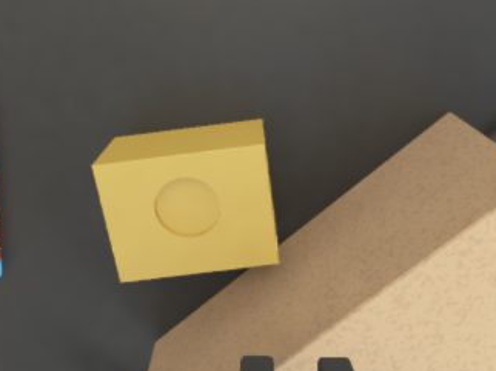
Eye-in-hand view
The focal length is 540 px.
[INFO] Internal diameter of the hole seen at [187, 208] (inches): 1.1
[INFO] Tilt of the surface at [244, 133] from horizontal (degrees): 90
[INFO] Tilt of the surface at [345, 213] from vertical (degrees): 0
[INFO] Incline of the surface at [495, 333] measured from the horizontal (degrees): 0
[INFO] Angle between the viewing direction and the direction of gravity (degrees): 22
